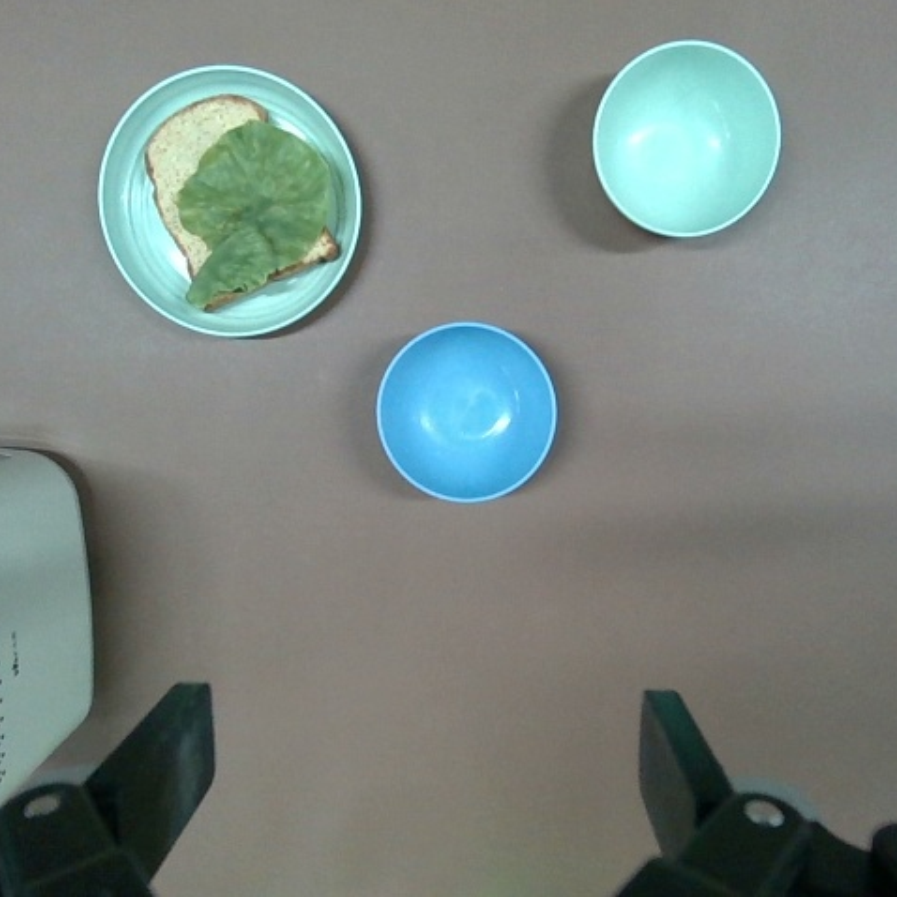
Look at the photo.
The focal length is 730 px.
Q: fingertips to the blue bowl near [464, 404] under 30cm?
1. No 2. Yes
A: 1.
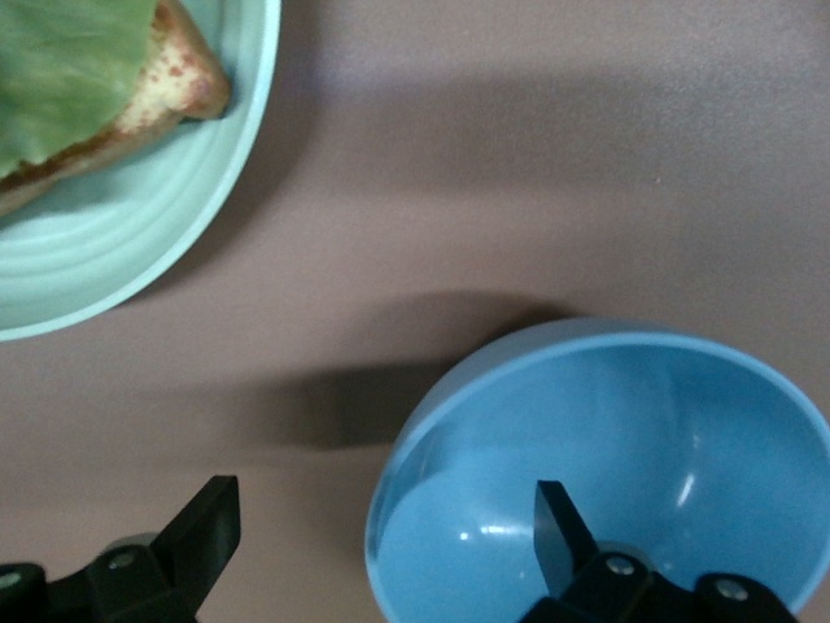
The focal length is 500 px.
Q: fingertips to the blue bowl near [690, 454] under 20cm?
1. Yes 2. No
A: 1.
